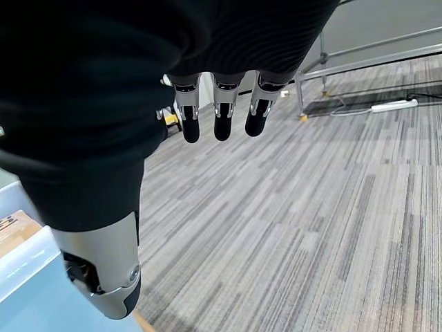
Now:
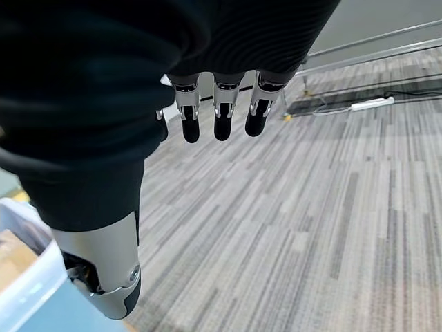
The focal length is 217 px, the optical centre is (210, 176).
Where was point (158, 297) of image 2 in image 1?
[163, 287]
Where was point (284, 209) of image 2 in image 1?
[295, 209]
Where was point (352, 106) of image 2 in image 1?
[372, 107]
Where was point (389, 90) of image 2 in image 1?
[413, 93]
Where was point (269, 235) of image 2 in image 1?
[277, 233]
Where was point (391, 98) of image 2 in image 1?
[415, 100]
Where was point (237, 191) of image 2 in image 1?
[247, 189]
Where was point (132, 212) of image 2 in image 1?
on the gripper
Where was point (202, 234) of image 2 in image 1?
[209, 229]
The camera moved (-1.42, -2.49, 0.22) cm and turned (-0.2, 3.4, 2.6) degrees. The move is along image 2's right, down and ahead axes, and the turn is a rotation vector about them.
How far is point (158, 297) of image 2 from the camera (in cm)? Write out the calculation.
In image 1: (163, 287)
Lens distortion: small
With the camera's turn undone = (163, 287) rotated by (0.2, -3.4, -2.6) degrees = (155, 290)
Parallax in y = 290 − 297 = -7 px, too small to triangulate
Estimated depth ≈ 84.4 cm
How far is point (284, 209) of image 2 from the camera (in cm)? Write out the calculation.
In image 1: (295, 209)
Lens distortion: small
With the camera's turn undone = (295, 209) rotated by (0.2, -3.4, -2.6) degrees = (282, 204)
Parallax in y = 204 − 209 = -5 px, too small to triangulate
Estimated depth ≈ 101.0 cm
